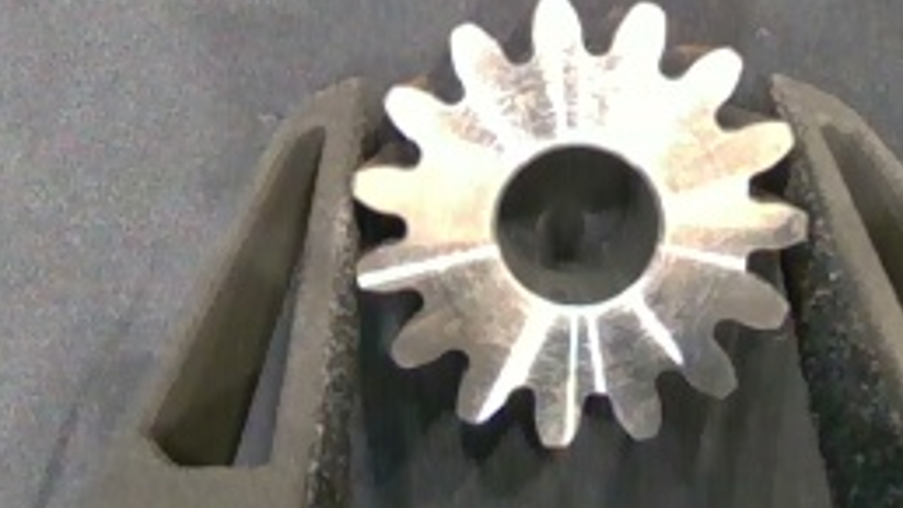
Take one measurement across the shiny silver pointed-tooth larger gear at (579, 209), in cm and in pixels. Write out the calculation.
Real span ≈ 3.7 cm
Endpoints: (571, 7), (587, 399)
Span in the image = √((587 − 571)² + (399 − 7)²) = 392 px
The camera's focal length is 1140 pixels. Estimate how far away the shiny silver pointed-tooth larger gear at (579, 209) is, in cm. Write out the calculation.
Depth = focal length × real span / span in the image = 1140 × 3.7 / 392 = 10.8 cm
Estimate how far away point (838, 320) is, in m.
0.096
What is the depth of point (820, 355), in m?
0.102
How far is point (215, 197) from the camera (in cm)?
13.0
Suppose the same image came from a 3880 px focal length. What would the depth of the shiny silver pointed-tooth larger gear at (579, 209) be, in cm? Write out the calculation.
Depth = focal length × real span / span in the image = 3880 × 3.7 / 392 = 36.6 cm
